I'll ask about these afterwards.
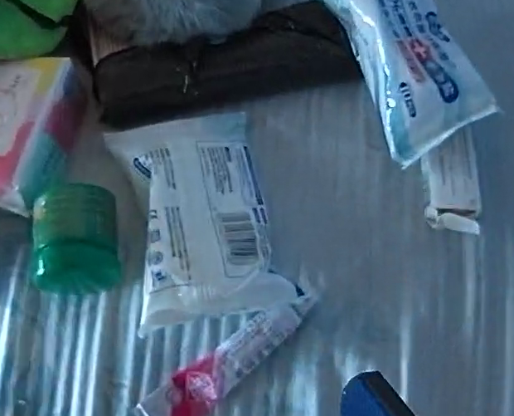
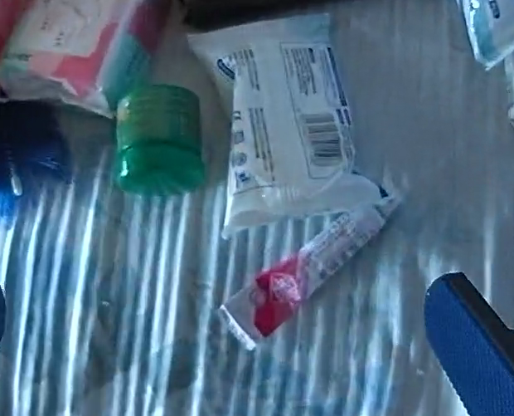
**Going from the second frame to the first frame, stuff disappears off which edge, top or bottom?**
bottom

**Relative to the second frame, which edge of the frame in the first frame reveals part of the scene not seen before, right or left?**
right

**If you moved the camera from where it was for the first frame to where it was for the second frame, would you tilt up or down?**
down

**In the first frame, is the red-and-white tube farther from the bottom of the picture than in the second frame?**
no

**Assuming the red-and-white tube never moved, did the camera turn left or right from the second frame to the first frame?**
right

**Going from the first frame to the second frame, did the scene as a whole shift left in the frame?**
no

